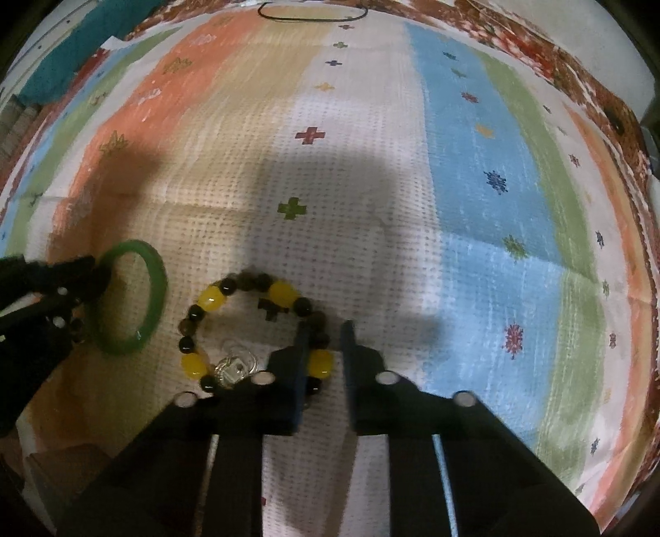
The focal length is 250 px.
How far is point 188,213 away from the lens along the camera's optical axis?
0.135 m

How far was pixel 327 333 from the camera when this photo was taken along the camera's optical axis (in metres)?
0.121

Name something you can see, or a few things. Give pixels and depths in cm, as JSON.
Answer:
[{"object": "small silver charm", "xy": [232, 367], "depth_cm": 11.5}]

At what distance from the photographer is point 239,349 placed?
11.7 centimetres

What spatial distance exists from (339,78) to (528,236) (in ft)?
0.658

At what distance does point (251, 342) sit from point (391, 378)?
0.072m

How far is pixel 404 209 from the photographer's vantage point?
0.459 ft

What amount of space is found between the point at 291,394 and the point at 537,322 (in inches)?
6.38

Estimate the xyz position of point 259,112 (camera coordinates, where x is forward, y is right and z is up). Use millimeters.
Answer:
(160, -53, 119)

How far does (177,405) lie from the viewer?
0.060 metres

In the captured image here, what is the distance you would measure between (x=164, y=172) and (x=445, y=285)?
0.196m

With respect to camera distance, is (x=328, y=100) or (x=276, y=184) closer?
(x=276, y=184)

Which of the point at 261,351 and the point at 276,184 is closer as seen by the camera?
the point at 261,351

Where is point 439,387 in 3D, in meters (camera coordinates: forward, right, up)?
(0.114, 0.058, -0.061)

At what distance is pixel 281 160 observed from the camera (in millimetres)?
148

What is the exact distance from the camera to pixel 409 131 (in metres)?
0.160

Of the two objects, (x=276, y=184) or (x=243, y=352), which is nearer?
(x=243, y=352)

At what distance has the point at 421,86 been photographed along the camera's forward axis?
0.182 meters
